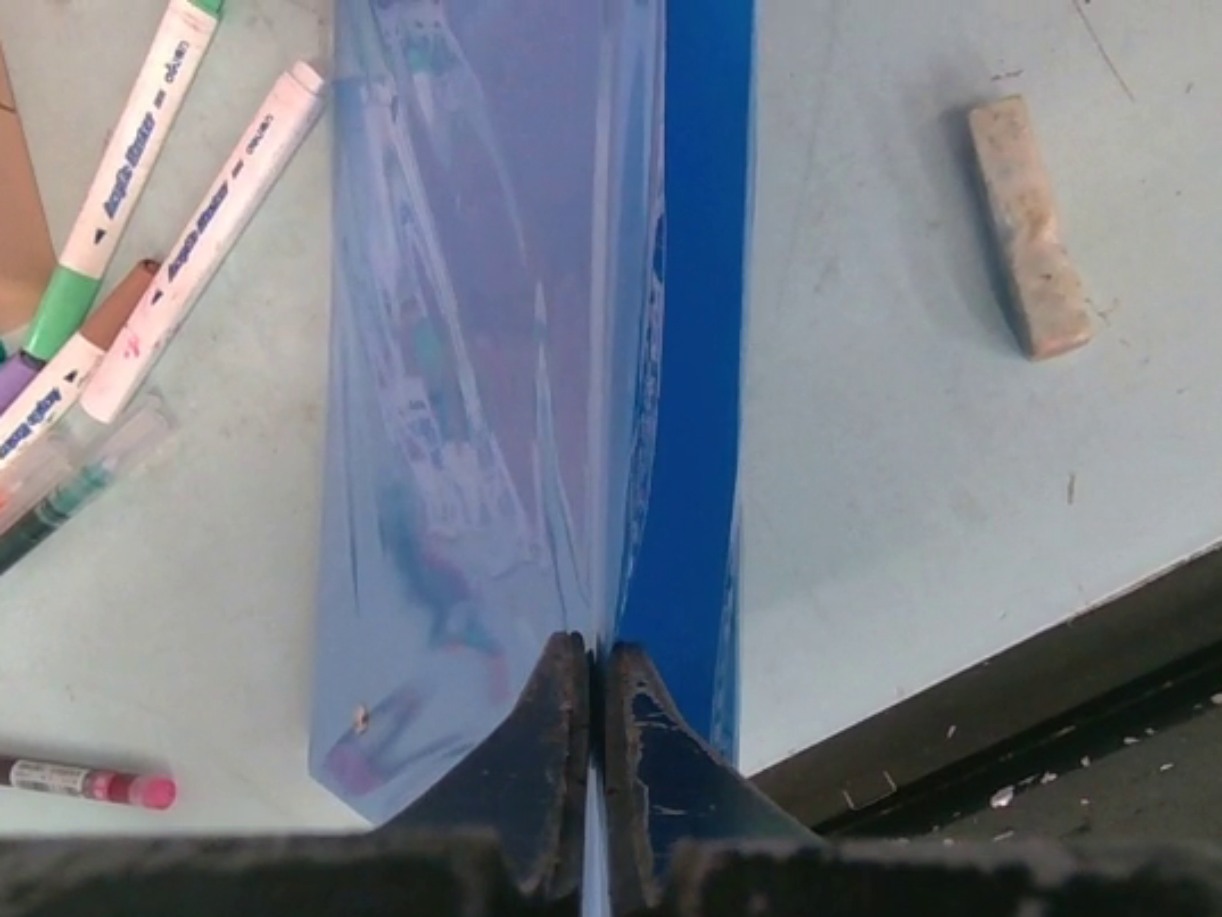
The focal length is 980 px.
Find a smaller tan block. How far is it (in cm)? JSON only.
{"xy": [1050, 301], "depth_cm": 20.3}
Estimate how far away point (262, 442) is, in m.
0.288
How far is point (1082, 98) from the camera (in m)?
0.216
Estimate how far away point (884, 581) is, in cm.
23.6
